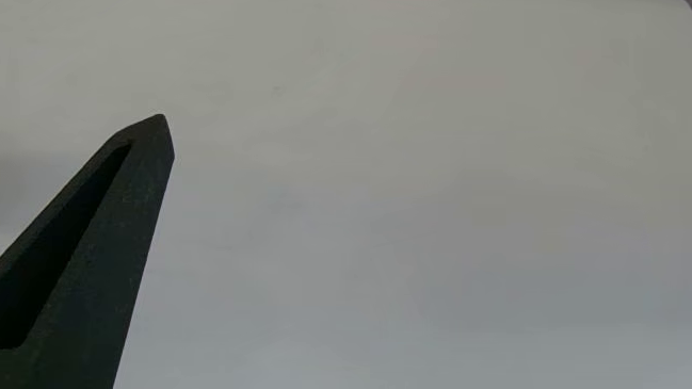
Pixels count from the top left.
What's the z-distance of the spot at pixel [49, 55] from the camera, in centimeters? 56.7 cm.
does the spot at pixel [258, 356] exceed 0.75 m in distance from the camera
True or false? False.
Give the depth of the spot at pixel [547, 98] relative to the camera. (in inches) 21.2 in.
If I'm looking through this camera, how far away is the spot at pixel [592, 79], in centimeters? 56.3 cm.
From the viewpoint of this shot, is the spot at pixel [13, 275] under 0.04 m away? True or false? False.
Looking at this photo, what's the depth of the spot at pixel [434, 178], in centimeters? 46.3 cm.
